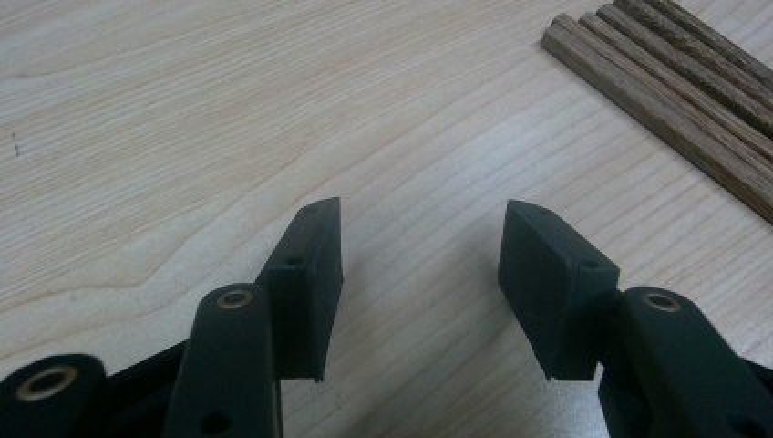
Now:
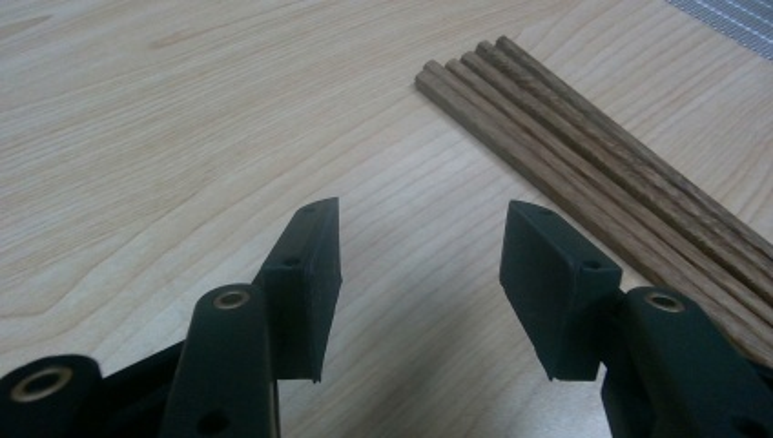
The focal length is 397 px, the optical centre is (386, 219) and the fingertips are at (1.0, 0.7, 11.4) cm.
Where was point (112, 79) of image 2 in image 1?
[196, 29]
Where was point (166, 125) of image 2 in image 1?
[258, 81]
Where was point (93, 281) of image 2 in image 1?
[189, 254]
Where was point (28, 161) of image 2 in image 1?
[113, 118]
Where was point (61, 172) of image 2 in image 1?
[148, 130]
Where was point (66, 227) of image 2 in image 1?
[158, 190]
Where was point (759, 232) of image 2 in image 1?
out of view
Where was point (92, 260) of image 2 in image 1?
[186, 229]
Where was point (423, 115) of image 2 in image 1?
[554, 78]
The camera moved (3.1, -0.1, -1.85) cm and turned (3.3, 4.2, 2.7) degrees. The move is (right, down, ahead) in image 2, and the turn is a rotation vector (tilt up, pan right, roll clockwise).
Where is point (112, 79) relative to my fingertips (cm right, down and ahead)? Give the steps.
In image 1: (196, 29)
Lens distortion: small
Without the rotation = (196, 29) rotated by (-3.3, -4.2, -2.7) degrees = (156, 59)
Disparity in x = 156 - 112 = 44 px
Pixels from centre = 156 - 386 = -230 px
Depth = (focal length * move right - pixels from centre * move ahead) / disparity = (397 * 3.1 - (-230) * (-1.85)) / 44 = (1230.7 - 425.5) / 44 = 805.2 / 44 = 18.3 cm
Right of the camera ≈ -12.8 cm
Down from the camera ≈ -6.5 cm
From the fingertips = (right, down, depth) - fingertips = (-12.8, -6.5, 18.3) - (1.0, 0.7, 11.4) = (-13.8, -7.2, 6.9) cm
Would the fingertips close on that exact spot? no
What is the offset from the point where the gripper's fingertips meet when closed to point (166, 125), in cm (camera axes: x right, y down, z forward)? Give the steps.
In image 1: (258, 81)
Lens distortion: small
Without the rotation = (258, 81) rotated by (-3.3, -4.2, -2.7) degrees = (222, 110)
Disparity in x = 222 - 166 = 56 px
Pixels from centre = 222 - 386 = -164 px
Depth = (focal length * move right - pixels from centre * move ahead) / disparity = (397 * 3.1 - (-164) * (-1.85)) / 56 = (1230.7 - 303.4) / 56 = 927.3 / 56 = 16.6 cm
Right of the camera = (x - centre x) * depth / focal length = (166 - 386) * 16.6 / 397 = -9.2 cm
Down from the camera = (y - centre y) * depth / focal length = (125 - 219) * 16.6 / 397 = -3.9 cm
From the fingertips = (right, down, depth) - fingertips = (-9.2, -3.9, 16.6) - (1.0, 0.7, 11.4) = (-10.2, -4.6, 5.2) cm
Would the fingertips close on that exact spot? no
